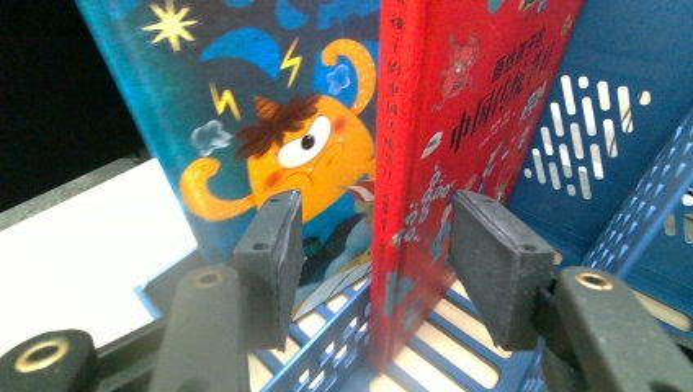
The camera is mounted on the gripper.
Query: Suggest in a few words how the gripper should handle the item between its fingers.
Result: Grip it firmly by the spine.
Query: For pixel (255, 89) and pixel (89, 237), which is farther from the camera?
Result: pixel (89, 237)
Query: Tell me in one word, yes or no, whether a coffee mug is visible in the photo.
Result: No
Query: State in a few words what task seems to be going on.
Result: Placing or removing a book.
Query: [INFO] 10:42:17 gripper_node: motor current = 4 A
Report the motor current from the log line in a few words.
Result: 4 A
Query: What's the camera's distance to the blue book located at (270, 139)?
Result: about 17.8 centimetres
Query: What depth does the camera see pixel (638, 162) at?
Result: about 22.2 centimetres
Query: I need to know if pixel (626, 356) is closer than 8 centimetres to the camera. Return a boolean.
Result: true
